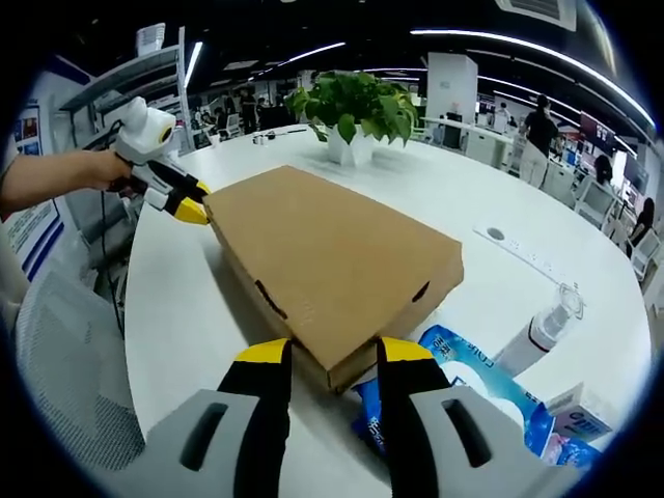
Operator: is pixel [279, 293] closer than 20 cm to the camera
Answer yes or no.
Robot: Yes.
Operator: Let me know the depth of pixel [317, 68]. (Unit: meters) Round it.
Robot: 4.82 m.
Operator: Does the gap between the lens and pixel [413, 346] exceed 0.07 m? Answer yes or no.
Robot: Yes.
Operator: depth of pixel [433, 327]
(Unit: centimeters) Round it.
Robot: 17 cm.
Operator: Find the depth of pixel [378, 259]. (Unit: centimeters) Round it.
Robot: 15 cm.
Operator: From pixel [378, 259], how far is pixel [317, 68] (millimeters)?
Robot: 6947 mm.
